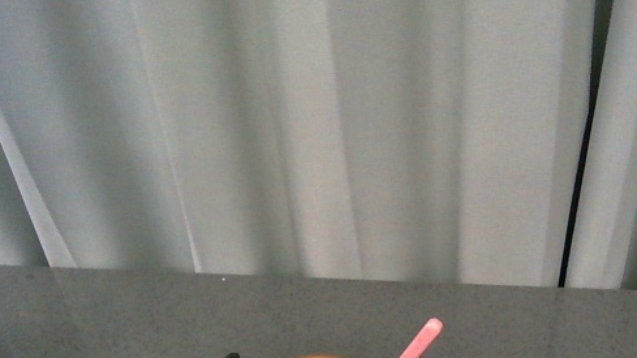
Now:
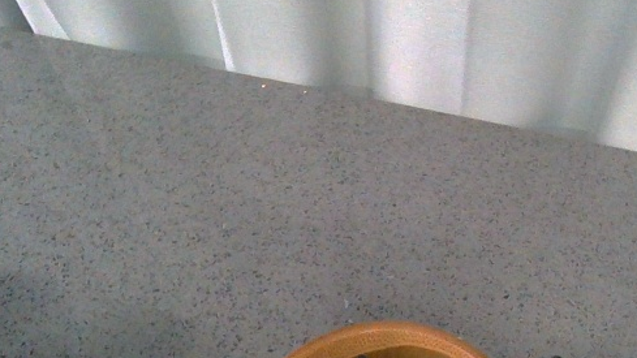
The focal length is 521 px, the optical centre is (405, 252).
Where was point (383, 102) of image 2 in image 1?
[309, 278]
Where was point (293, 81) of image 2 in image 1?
[245, 273]
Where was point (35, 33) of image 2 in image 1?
[51, 266]
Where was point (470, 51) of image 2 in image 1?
[360, 237]
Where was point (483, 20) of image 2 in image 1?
[364, 217]
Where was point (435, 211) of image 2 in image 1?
[349, 339]
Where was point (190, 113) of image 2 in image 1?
[172, 303]
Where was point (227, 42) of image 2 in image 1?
[196, 253]
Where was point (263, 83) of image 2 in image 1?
[223, 277]
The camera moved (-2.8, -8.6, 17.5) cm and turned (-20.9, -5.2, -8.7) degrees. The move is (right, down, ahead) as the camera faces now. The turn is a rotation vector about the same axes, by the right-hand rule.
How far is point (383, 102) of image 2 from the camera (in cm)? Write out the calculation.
Match in image 1: (309, 278)
Lens distortion: small
Corrected for the turn = (309, 278) rotated by (20.9, 5.2, 8.7) degrees = (366, 72)
Disparity in y = 72 - 102 = -30 px
Pixels from centre = 72 - 252 = -180 px
Depth = (focal length · move down - pixels from centre · move ahead) / disparity = (521 · (-8.6) - (-180) · 17.5) / (-30) = (-4480.6 - (-3150)) / (-30) = -1330.6 / (-30) = 44.4 cm
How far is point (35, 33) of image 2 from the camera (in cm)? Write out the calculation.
Match in image 1: (51, 266)
Lens distortion: small
Corrected for the turn = (51, 266) rotated by (20.9, 5.2, 8.7) degrees = (109, 21)
Disparity in x = 109 - 35 = 74 px
Pixels from centre = 109 - 405 = -296 px
Depth = (focal length · move right - pixels from centre · move ahead) / disparity = (521 · (-2.8) - (-296) · 17.5) / 74 = (-1458.8 - (-5180)) / 74 = 3721.2 / 74 = 50.3 cm
